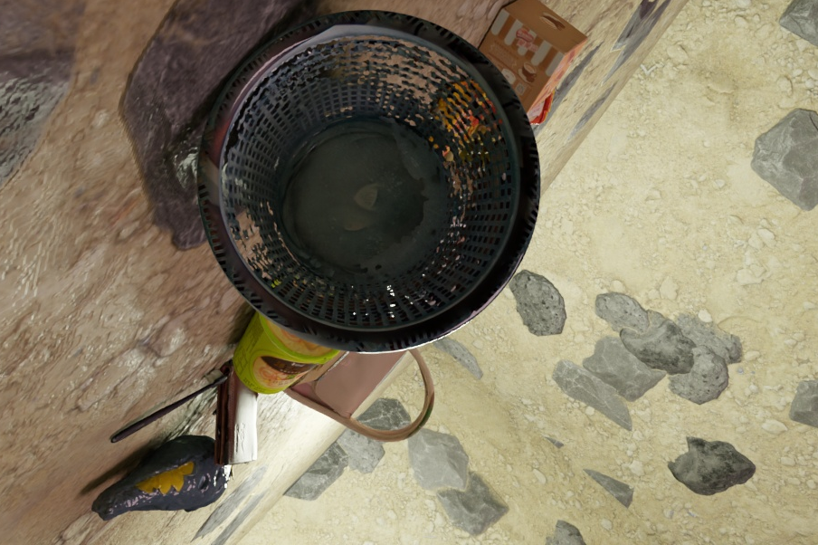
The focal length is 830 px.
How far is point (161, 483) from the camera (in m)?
1.033
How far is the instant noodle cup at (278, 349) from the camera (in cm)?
98.5
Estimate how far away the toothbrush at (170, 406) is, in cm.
93.8
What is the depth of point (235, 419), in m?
1.049
